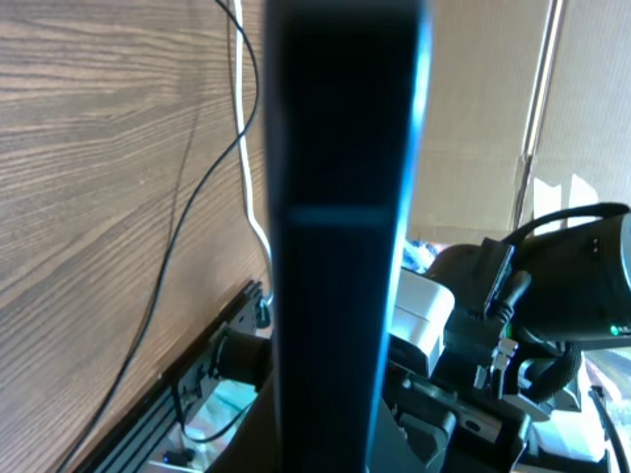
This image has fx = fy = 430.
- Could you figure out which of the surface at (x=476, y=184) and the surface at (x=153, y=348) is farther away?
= surface at (x=476, y=184)
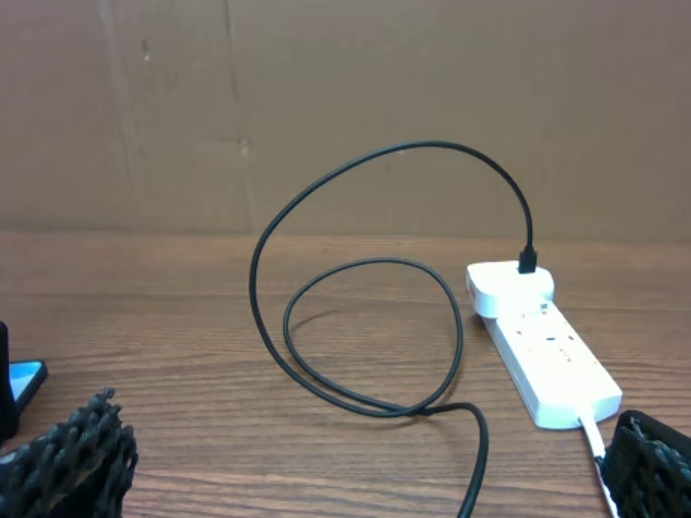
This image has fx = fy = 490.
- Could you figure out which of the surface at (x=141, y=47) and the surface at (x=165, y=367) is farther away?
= surface at (x=141, y=47)
